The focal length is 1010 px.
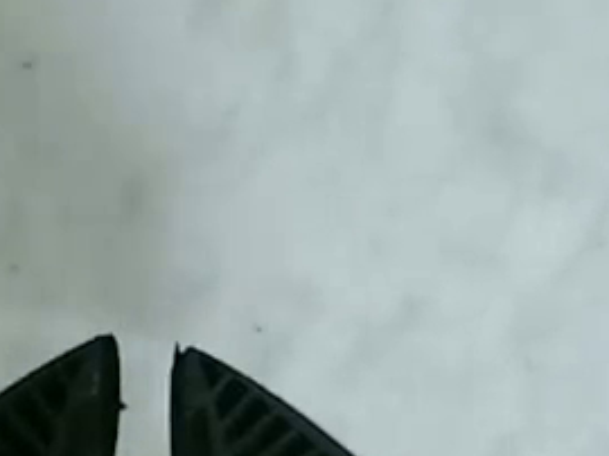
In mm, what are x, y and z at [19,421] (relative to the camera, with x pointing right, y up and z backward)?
(-32, -21, -110)

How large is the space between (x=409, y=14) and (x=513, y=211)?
0.03 m

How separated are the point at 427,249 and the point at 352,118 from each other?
0.02m

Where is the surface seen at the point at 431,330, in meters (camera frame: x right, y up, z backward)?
(0.019, -0.015, -0.154)

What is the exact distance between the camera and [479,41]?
14.7cm

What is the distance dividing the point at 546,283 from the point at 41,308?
0.07 metres

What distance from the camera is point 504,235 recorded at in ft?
0.50

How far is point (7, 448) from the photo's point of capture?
0.10 m

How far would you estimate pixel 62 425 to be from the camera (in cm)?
11.1

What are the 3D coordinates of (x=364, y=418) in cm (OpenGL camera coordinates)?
(0.9, -2.9, -15.5)

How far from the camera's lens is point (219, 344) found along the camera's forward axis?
150 mm

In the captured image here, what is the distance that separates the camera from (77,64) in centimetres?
13.9

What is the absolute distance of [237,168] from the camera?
14.5cm

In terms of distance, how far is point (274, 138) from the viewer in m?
0.14

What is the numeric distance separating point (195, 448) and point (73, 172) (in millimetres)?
44

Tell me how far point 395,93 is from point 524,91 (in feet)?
0.06

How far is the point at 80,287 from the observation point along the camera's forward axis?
145mm

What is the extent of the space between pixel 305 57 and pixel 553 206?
43mm
